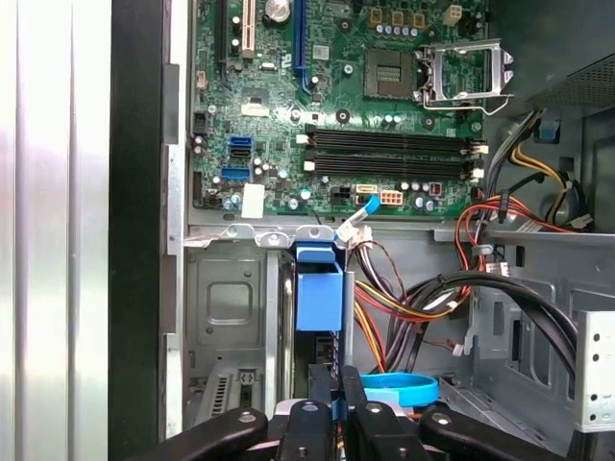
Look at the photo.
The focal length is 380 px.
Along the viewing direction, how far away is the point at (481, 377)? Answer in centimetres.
32.8 cm

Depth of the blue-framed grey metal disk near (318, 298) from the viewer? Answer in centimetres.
17.3 cm

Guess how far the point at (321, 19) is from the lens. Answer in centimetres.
31.0 cm

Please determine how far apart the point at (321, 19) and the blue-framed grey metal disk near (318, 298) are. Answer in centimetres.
24.8 cm

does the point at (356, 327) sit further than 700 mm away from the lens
No

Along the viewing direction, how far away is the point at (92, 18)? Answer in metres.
0.141 m

